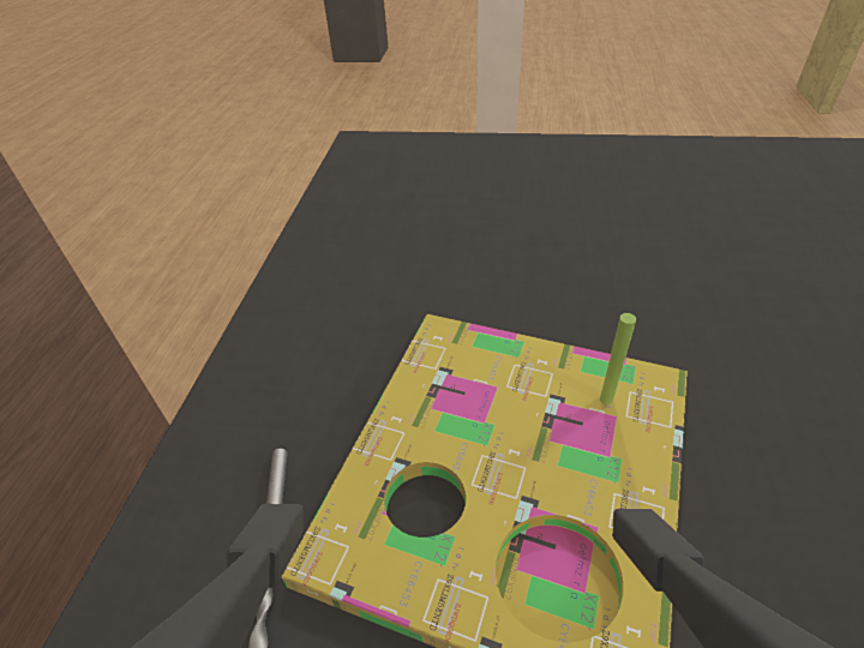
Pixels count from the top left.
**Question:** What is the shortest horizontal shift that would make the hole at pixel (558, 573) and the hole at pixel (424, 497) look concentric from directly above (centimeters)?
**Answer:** about 5.4 centimetres

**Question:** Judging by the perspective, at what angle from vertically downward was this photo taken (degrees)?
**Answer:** about 47°

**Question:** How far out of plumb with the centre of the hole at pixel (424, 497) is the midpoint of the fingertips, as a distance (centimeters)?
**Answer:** about 5.2 centimetres

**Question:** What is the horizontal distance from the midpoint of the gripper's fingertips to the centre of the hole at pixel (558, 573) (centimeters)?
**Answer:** about 3.9 centimetres

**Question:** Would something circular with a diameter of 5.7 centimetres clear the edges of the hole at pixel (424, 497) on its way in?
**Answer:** no

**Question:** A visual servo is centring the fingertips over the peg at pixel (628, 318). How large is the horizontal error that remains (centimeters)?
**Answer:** about 11.6 centimetres

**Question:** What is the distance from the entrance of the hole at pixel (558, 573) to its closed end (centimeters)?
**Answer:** about 0.8 centimetres

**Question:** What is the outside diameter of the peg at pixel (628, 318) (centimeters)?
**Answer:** about 0.6 centimetres

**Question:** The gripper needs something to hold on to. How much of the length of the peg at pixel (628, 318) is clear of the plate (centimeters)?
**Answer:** about 4.8 centimetres

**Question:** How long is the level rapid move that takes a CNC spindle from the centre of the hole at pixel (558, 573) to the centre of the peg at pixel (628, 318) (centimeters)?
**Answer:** about 8.1 centimetres

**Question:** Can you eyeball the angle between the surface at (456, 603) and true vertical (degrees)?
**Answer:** about 90°

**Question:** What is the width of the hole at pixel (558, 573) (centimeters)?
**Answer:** about 4.3 centimetres

